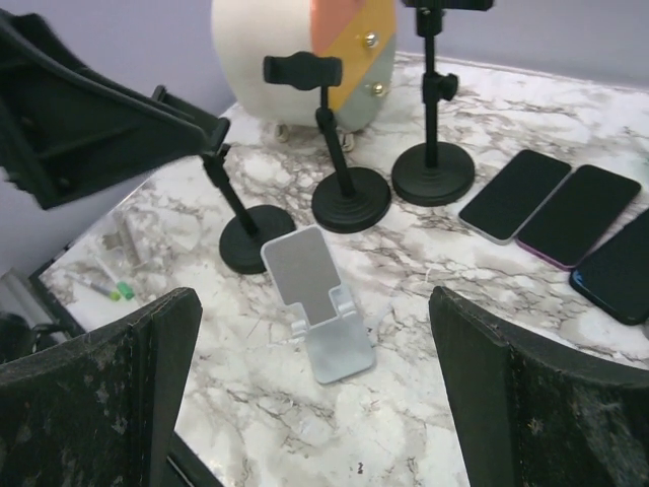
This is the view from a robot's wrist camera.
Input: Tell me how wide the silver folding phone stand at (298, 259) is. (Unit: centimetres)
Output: 5.5 cm
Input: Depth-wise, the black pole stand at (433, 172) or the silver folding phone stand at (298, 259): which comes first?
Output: The silver folding phone stand
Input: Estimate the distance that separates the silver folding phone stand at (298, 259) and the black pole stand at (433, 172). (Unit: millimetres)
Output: 243 mm
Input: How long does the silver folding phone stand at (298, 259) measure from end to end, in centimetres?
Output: 16.1 cm
